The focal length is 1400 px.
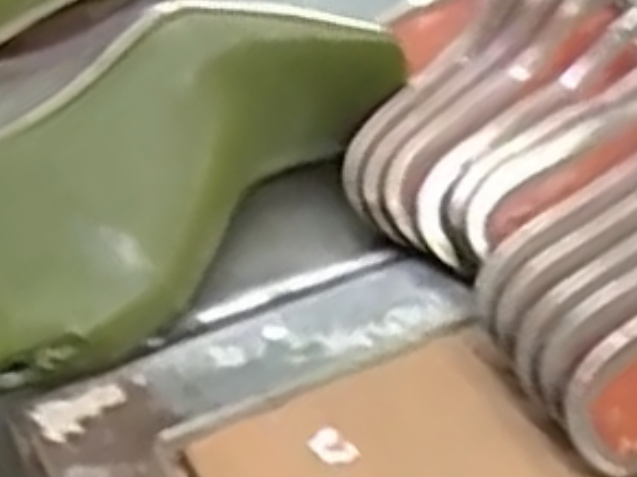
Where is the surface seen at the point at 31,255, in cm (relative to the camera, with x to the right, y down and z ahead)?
(-10.3, 0.6, 50.7)

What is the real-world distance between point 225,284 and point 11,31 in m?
0.196

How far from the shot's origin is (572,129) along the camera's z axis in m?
0.553

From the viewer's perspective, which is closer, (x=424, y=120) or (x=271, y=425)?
(x=271, y=425)

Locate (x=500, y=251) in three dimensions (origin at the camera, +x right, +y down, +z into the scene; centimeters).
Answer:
(6.7, 0.5, 51.3)

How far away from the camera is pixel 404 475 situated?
47.8 centimetres

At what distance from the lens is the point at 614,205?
0.511 m

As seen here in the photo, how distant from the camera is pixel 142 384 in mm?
513

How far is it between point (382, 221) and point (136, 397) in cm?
12.1

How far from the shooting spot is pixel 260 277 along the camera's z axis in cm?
55.7

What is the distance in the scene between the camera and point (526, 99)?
0.568 metres

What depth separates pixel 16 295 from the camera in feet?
1.642

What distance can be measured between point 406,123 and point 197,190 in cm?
9.1

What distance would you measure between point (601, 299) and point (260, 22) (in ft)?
0.576

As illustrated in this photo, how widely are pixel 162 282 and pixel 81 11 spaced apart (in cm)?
21.1

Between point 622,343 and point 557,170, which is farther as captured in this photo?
point 557,170

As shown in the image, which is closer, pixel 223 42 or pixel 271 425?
pixel 271 425

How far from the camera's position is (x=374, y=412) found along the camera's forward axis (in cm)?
49.8

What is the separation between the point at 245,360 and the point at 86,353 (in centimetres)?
5.8

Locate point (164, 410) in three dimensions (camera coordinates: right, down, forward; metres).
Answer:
(-0.055, 0.062, 0.505)

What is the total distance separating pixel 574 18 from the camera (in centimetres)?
60.8
